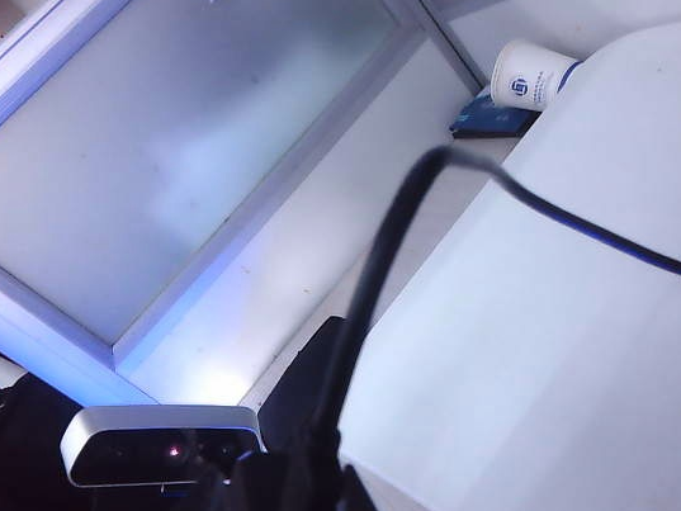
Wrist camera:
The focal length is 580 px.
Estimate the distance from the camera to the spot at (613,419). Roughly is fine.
approx. 31 cm
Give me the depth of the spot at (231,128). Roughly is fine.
approx. 68 cm
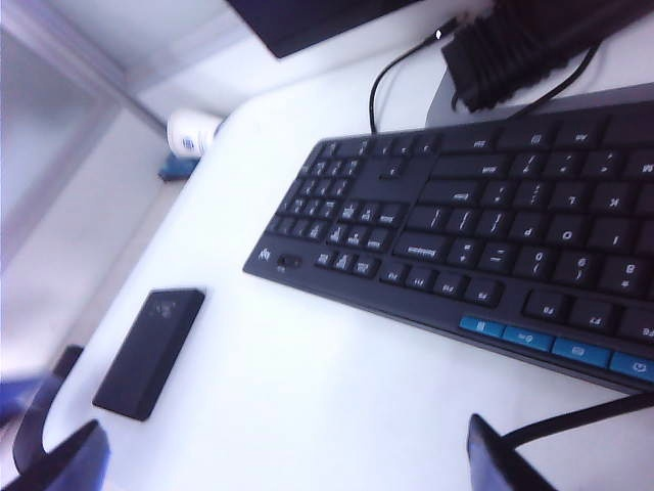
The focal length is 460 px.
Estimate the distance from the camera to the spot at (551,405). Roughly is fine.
approx. 21 cm
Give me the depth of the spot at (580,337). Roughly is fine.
approx. 19 cm
